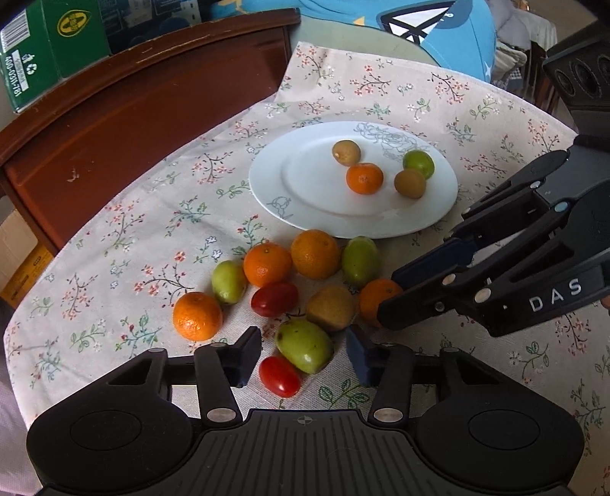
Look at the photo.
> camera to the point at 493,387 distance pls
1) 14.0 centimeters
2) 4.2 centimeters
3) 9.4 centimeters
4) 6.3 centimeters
4
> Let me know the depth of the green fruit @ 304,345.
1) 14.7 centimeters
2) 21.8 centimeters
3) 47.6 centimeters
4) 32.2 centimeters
1
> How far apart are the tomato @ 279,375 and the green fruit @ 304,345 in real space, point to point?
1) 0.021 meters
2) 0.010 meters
1
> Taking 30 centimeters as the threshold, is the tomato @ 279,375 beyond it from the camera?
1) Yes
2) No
2
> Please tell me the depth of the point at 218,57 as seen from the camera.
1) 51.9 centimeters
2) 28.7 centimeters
2
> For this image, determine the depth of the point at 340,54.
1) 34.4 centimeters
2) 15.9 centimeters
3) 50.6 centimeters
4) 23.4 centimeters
1
